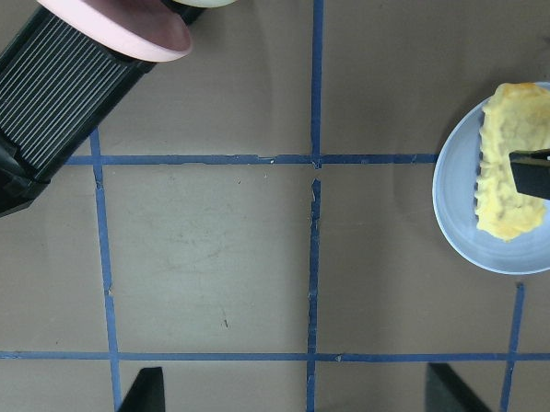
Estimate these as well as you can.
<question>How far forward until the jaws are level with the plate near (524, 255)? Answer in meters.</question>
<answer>0.32 meters</answer>
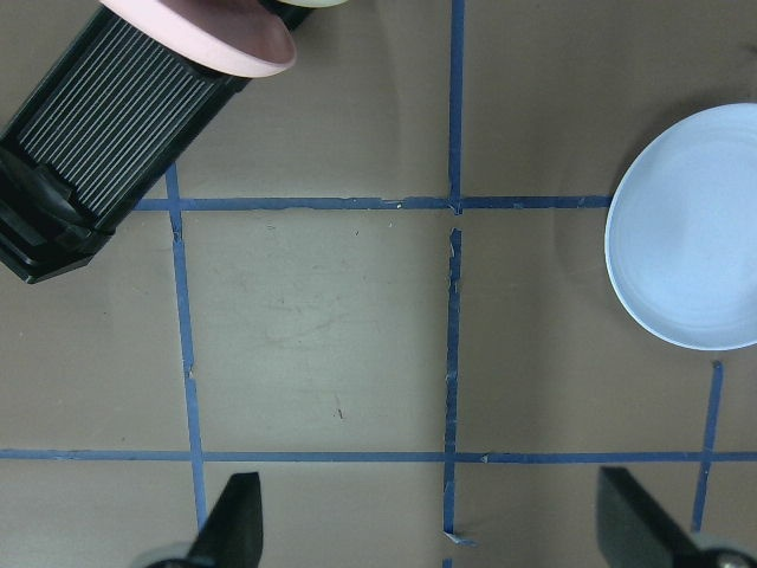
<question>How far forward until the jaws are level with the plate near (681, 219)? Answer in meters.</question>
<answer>0.31 meters</answer>
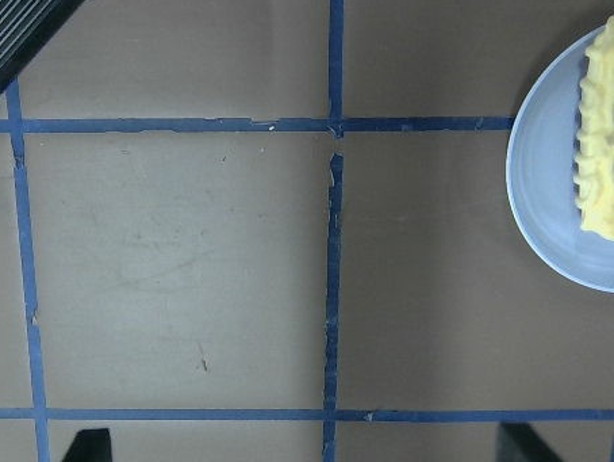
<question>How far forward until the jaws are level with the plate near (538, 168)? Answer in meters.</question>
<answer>0.32 meters</answer>
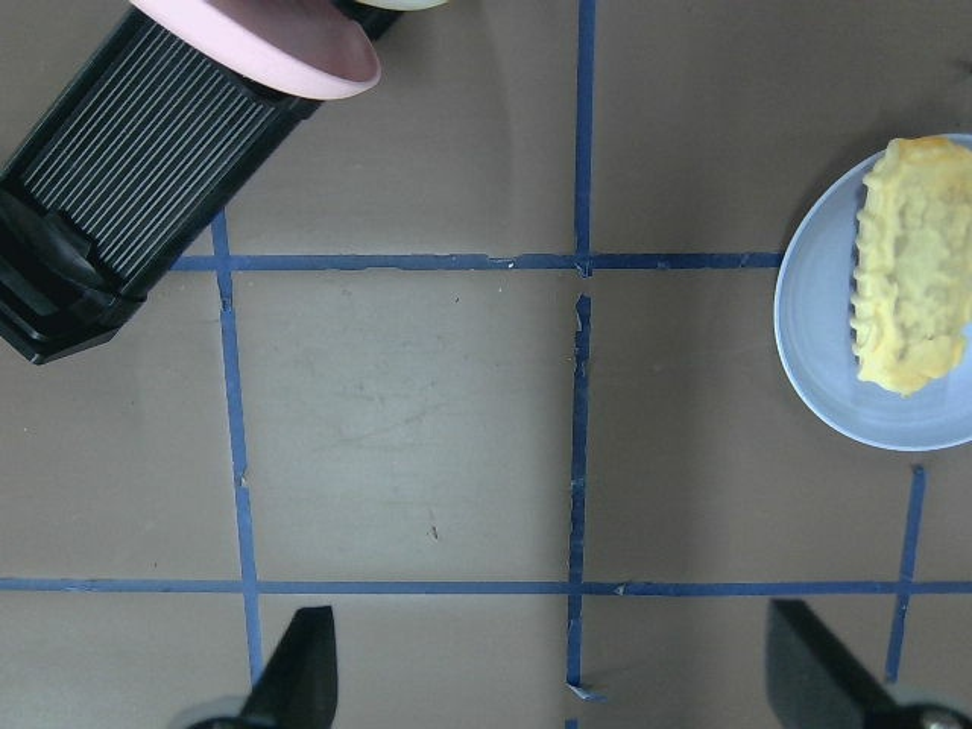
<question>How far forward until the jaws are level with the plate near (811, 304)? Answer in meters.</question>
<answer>0.32 meters</answer>
